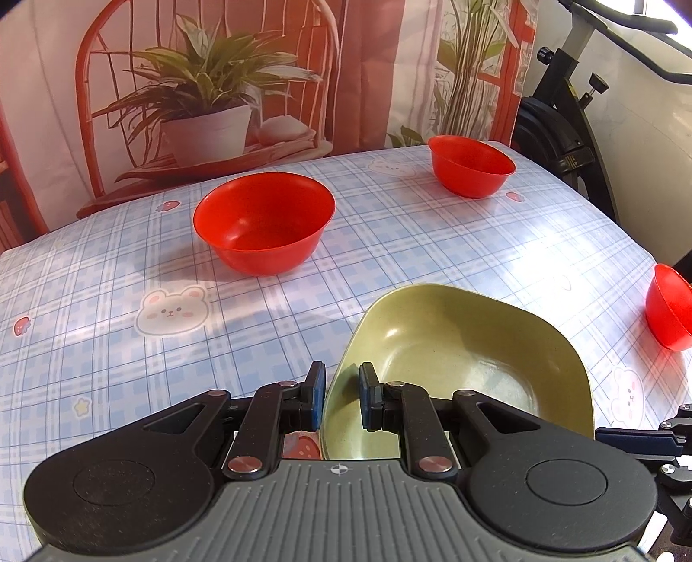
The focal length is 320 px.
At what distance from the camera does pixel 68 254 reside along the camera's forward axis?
284 mm

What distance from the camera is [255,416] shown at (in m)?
0.081

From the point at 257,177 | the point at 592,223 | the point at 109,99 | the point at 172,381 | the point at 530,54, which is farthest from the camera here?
the point at 530,54

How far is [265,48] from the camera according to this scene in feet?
1.215

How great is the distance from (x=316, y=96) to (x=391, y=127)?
0.580ft

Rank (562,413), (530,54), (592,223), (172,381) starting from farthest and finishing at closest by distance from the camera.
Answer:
(530,54)
(592,223)
(172,381)
(562,413)

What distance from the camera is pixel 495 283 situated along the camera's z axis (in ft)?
0.918

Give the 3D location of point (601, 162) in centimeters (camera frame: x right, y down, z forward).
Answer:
(66.7, -33.1, 56.9)

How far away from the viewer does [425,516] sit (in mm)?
43

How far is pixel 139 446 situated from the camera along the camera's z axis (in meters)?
0.057

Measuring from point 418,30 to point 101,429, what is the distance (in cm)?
69.6

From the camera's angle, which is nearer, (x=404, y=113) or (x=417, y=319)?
(x=417, y=319)

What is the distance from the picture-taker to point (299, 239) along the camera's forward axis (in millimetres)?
295

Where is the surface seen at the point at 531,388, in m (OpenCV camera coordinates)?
(0.119, 0.060, 0.169)

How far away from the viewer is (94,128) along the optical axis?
12.97 inches

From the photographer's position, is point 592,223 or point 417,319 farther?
point 592,223

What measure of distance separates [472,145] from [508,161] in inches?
2.33

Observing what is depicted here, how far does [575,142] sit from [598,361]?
704 mm

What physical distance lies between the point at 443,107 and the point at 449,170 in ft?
1.146

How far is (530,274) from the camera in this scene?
0.291 meters

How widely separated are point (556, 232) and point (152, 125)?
586 mm

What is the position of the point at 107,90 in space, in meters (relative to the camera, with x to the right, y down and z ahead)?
(-0.327, -0.286, 0.300)

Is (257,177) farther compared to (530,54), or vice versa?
(530,54)
